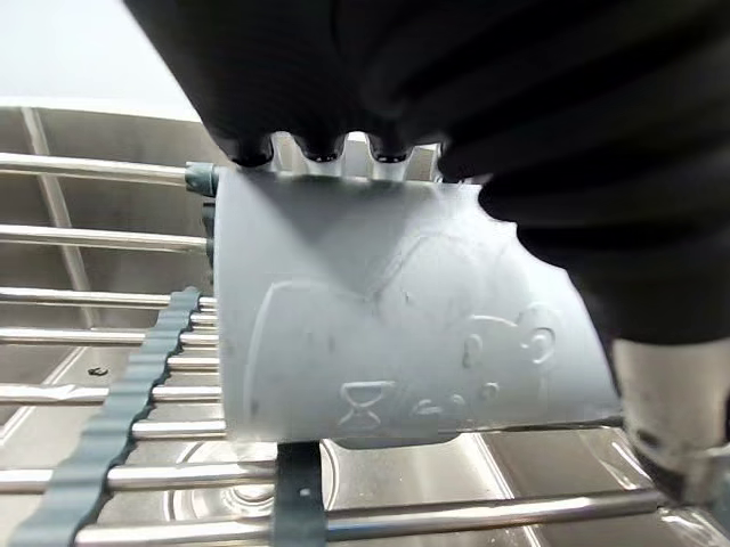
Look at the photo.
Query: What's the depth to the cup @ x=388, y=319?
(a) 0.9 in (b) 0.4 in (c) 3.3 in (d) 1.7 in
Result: c
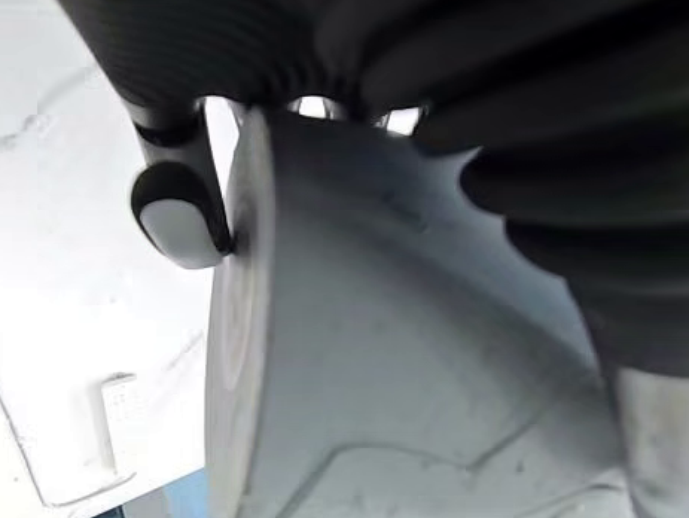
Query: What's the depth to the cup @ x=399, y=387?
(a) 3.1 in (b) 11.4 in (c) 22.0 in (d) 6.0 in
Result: a
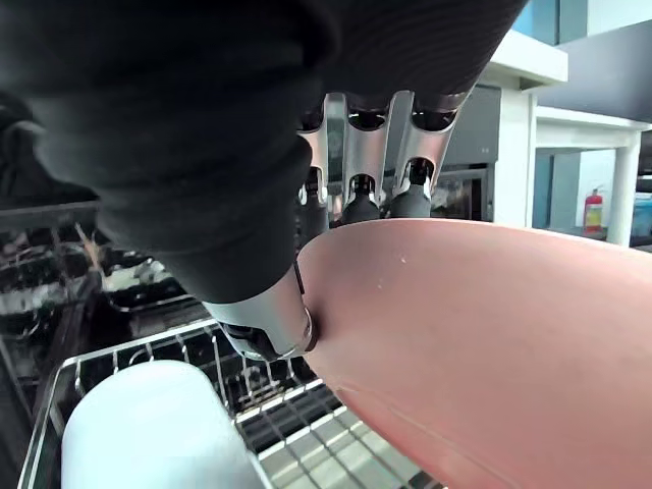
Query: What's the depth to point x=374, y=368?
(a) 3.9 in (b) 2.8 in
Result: a
